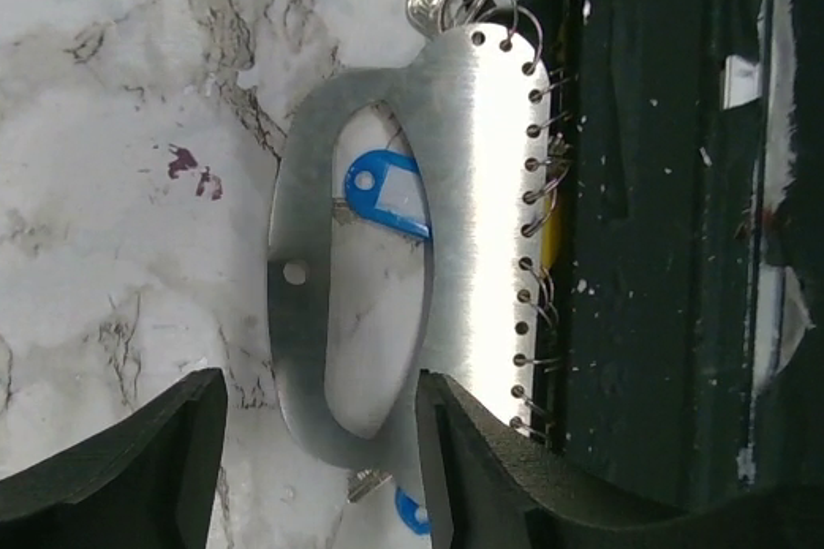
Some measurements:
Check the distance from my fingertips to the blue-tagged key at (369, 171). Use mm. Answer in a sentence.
The blue-tagged key at (369, 171) lies roughly 78 millimetres from the fingertips.
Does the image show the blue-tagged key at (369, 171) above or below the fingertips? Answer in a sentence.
In the image, the blue-tagged key at (369, 171) is above the fingertips.
